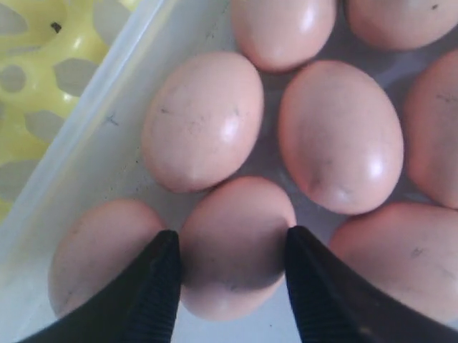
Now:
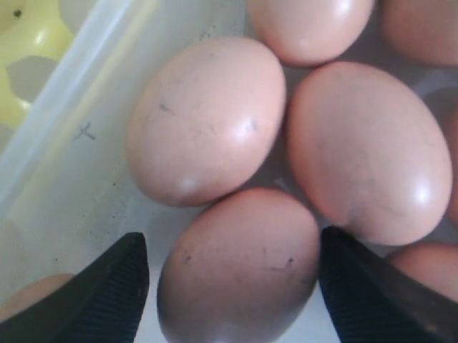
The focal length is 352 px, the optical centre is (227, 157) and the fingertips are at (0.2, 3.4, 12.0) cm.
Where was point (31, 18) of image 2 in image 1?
[70, 29]
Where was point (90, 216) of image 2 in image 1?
[117, 189]
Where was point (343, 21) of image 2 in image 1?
[309, 34]
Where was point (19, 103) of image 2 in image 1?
[62, 95]
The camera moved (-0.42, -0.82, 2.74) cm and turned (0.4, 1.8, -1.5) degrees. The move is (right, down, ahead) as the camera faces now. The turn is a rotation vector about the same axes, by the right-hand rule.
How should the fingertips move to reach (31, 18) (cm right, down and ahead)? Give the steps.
Same point in image 1: (70, 29)
Lens distortion: small
Without the rotation = (70, 29) rotated by (-0.4, -1.8, 1.5) degrees = (60, 26)
Parallax in x = 60 - 31 = 29 px
Pixels from centre = 60 - 227 = -167 px
Depth = (focal length × move right - pixels from centre × move ahead) / parallax = (352 × (-0.42) - (-167) × 2.74) / 29 = (-147.84 - (-457.58)) / 29 = 309.74 / 29 = 10.7 cm
Right of the camera = (x - centre x) × depth / focal length = (31 - 227) × 10.7 / 352 = -6.0 cm
Down from the camera = (y - centre y) × depth / focal length = (18 - 157) × 10.7 / 352 = -4.2 cm
Offset = (right, down, depth) - fingertips = (-6.0, -4.2, 10.7) - (0.2, 3.4, 12.0) = (-6.2, -7.6, -1.3) cm
Between the fingers? no
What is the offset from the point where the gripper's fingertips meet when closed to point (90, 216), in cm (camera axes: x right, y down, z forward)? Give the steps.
Same point in image 1: (117, 189)
Lens distortion: small
Without the rotation = (117, 189) rotated by (-0.4, -1.8, 1.5) degrees = (104, 189)
Parallax in y = 189 - 216 = -27 px
Pixels from centre = 189 - 157 = 32 px
Depth = (focal length × move down - pixels from centre × move ahead) / parallax = (352 × (-0.82) - 32 × 2.74) / (-27) = (-288.64 - 87.68) / (-27) = -376.32 / (-27) = 13.9 cm
Right of the camera = (x - centre x) × depth / focal length = (90 - 227) × 13.9 / 352 = -5.4 cm
Down from the camera = (y - centre y) × depth / focal length = (216 - 157) × 13.9 / 352 = 2.3 cm
Offset = (right, down, depth) - fingertips = (-5.4, 2.3, 13.9) - (0.2, 3.4, 12.0) = (-5.6, -1.1, 1.9) cm
Between the fingers? no
